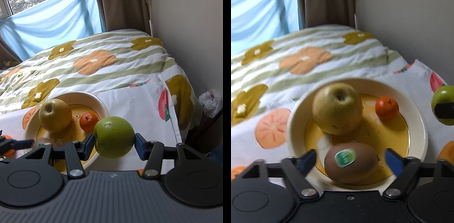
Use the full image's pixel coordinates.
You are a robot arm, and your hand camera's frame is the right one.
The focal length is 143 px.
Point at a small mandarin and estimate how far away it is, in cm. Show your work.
Location: (386, 108)
Opposite edges: (381, 97), (392, 119)
Apparent span = √((392 - 381)² + (119 - 97)²) = 25 px
Real span ≈ 3.9 cm
Depth = focal length · real span / apparent span = 143 · 3.9 / 25 = 22.3 cm
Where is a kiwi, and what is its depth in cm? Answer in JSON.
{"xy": [351, 163], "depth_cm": 14.9}
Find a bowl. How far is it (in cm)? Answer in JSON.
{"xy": [420, 124], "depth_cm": 19.5}
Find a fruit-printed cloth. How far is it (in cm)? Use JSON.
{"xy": [426, 75], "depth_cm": 29.0}
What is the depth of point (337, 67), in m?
0.645
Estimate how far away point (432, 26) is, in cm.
56.2
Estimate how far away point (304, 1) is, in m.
0.891
